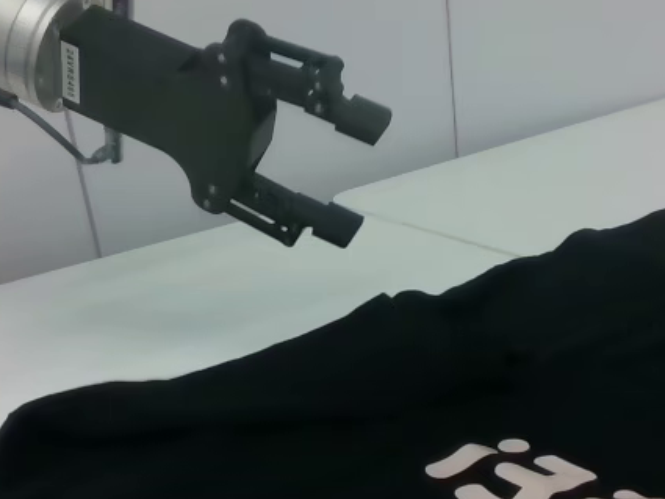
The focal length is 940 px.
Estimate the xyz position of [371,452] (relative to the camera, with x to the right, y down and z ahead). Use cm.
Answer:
(1.8, 9.3, 42.8)

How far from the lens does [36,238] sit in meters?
0.838

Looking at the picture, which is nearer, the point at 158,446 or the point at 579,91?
the point at 158,446

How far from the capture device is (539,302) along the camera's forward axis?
577mm

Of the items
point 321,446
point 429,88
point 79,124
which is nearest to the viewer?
point 321,446

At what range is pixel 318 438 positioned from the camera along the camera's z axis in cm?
44.5

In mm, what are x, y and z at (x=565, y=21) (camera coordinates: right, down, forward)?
(250, -245, 1047)

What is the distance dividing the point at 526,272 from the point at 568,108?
0.500 meters

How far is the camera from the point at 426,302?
1.884 ft

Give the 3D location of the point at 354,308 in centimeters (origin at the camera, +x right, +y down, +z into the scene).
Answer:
(1.4, 3.9, 61.6)

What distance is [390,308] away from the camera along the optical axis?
56.7 centimetres

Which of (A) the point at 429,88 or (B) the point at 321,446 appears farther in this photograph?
(A) the point at 429,88

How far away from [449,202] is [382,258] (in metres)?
0.146

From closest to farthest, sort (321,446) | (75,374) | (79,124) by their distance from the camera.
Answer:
(321,446) < (75,374) < (79,124)

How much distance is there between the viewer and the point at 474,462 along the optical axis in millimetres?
412

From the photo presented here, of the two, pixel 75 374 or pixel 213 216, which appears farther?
pixel 213 216

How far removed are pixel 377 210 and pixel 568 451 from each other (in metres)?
0.449

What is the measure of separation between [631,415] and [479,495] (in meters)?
0.095

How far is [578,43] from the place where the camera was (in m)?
1.061

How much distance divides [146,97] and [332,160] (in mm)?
505

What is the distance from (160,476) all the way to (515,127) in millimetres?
721

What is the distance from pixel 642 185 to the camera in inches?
31.62

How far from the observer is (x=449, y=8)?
0.981 metres
